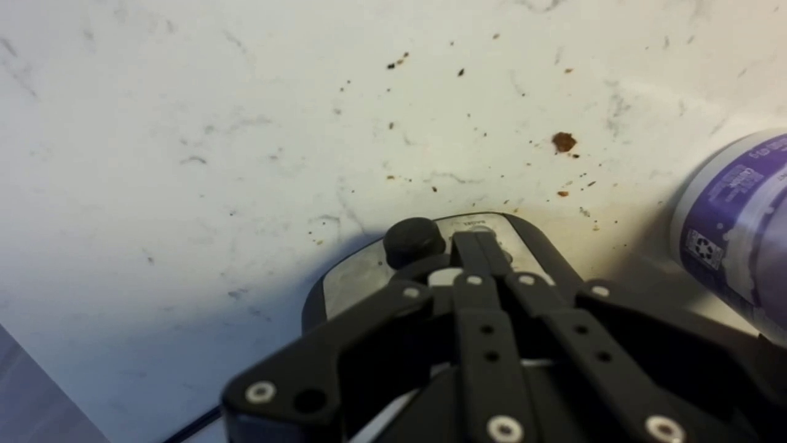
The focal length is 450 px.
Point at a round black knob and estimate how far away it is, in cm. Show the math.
Location: (414, 239)
Edge pixels: (385, 251), (439, 230)
Size in pixels = √((439 - 385)² + (251 - 230)²) = 58 px
Actual size ≈ 2.7 cm
Depth = focal length × actual size / size in pixels = 450 × 2.7 / 58 = 20.9 cm
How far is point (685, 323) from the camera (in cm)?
10.8
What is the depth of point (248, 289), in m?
0.25
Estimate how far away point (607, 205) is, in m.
0.27
